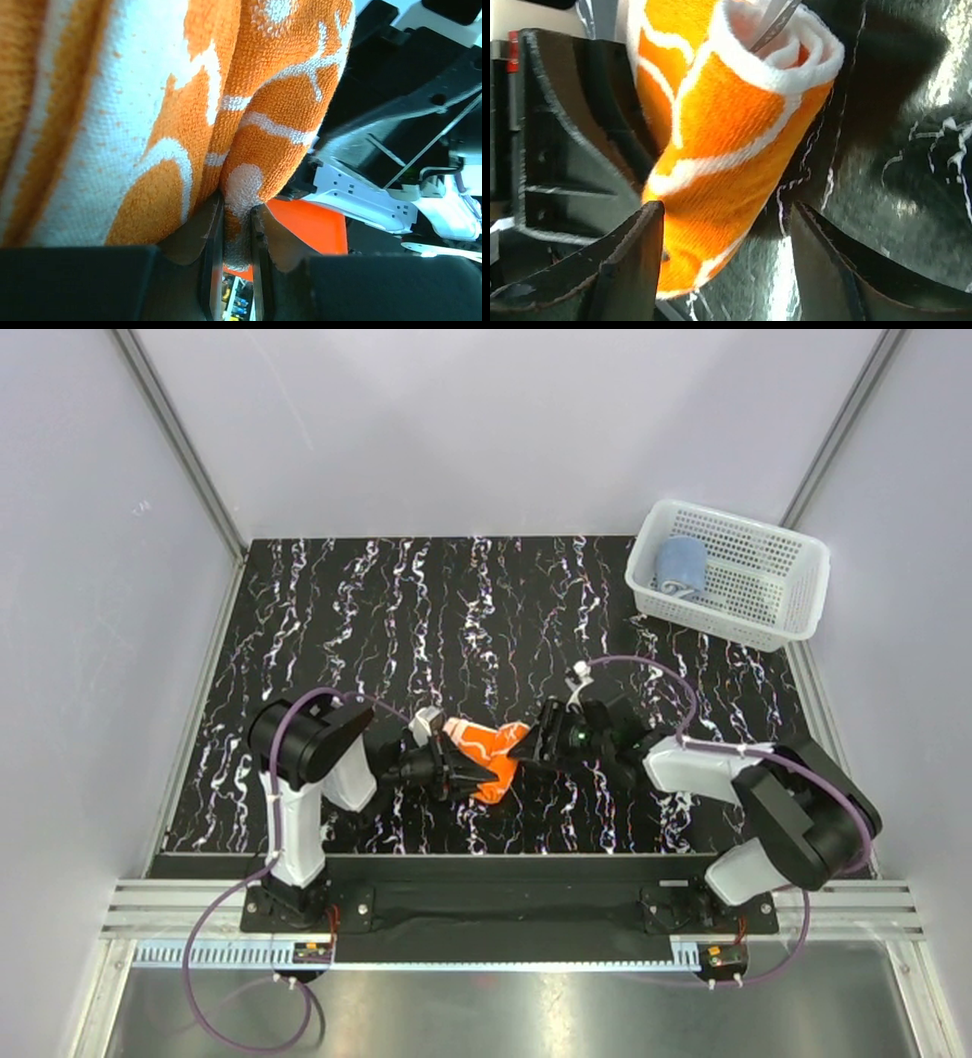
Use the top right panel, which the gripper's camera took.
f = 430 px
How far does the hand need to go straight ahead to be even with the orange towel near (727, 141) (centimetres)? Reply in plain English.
The gripper's remaining advance to be level with the orange towel near (727, 141) is 0.6 centimetres.
